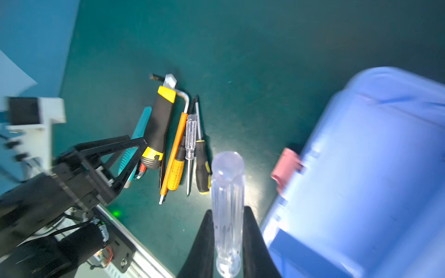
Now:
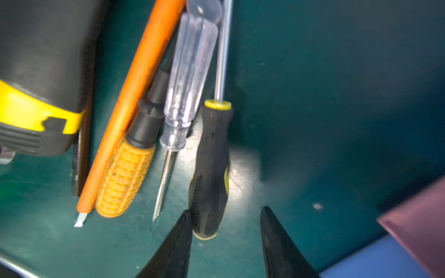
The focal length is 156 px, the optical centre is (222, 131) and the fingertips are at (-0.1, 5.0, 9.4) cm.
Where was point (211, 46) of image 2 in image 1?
[195, 125]
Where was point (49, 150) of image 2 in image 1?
[154, 166]
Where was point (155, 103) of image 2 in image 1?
[182, 145]
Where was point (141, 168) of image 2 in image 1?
[180, 167]
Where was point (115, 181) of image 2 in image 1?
[173, 173]
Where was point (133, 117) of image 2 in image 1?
[177, 151]
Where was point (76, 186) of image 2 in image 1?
[160, 183]
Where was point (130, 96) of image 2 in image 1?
[176, 145]
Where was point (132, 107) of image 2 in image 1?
[176, 148]
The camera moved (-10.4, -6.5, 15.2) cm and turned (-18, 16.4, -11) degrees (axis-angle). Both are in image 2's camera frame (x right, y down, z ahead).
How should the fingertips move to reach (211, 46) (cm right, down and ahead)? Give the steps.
Match in image 1: (195, 125)
Lens distortion: small
Corrected for the turn = (195, 125) rotated by (18, -16.4, 11) degrees = (148, 59)
Shift in x = 148 - 211 = -63 px
Pixels from centre = 148 - 222 = -74 px
Depth = (focal length * move right - pixels from centre * move ahead) / shift = (156 * (-10.4) - (-74) * 15.2) / (-63) = (-1622.4 - (-1124.8)) / (-63) = -497.6 / (-63) = 7.9 cm
Right of the camera ≈ -0.6 cm
Down from the camera ≈ -4.1 cm
From the fingertips = (right, down, depth) - fingertips = (-0.6, -4.1, 7.9) - (-0.1, 5.0, 9.4) = (-0.5, -9.1, -1.5) cm
Between the fingers? no
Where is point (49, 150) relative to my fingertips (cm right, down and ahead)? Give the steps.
Match in image 1: (154, 166)
Lens distortion: small
Corrected for the turn = (154, 166) rotated by (18, -16.4, 11) degrees = (90, 97)
Shift in y = 97 - 150 = -53 px
Pixels from centre = 97 - 131 = -34 px
Depth = (focal length * move down - pixels from centre * move ahead) / shift = (156 * (-6.5) - (-34) * 15.2) / (-53) = (-1014 - (-516.8)) / (-53) = -497.2 / (-53) = 9.4 cm
Right of the camera = (x - centre x) * depth / focal length = (49 - 222) * 9.4 / 156 = -10.4 cm
Down from the camera = (y - centre y) * depth / focal length = (150 - 131) * 9.4 / 156 = 1.1 cm
From the fingertips = (right, down, depth) - fingertips = (-10.4, 1.1, 9.4) - (-0.1, 5.0, 9.4) = (-10.3, -3.9, 0.0) cm
Between the fingers? no
